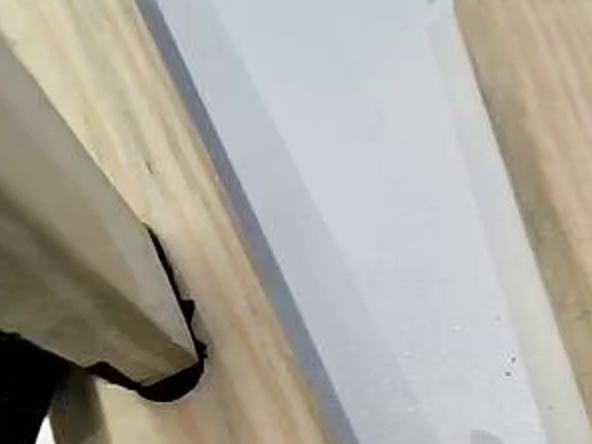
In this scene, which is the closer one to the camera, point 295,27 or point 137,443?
point 137,443

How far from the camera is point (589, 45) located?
147mm

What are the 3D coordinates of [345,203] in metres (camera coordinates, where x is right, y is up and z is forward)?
(0.011, 0.004, 0.139)

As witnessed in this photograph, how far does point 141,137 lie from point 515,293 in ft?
0.273

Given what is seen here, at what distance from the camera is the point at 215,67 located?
16.0 cm

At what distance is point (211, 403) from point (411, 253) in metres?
0.060

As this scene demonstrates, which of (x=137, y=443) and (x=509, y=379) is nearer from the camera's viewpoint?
(x=137, y=443)

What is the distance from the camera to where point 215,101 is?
15.4cm

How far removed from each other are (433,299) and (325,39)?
7.9cm

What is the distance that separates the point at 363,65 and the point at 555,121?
52 millimetres

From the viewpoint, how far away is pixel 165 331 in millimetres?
84

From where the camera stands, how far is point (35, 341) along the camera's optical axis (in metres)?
0.076

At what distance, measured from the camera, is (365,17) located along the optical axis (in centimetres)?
17.2

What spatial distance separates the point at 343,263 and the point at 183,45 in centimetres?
7.4

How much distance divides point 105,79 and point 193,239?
41mm

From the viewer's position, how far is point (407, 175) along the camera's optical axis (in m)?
0.144

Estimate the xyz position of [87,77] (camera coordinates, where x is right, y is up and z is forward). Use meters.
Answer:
(-0.040, 0.028, 0.128)

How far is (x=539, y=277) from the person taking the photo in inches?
5.13

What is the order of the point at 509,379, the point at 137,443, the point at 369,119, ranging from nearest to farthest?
the point at 137,443
the point at 509,379
the point at 369,119

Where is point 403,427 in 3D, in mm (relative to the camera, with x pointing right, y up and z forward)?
(20, -39, 112)

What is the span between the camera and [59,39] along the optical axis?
133 millimetres

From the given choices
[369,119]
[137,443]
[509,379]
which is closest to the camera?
[137,443]

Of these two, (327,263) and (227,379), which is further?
(327,263)
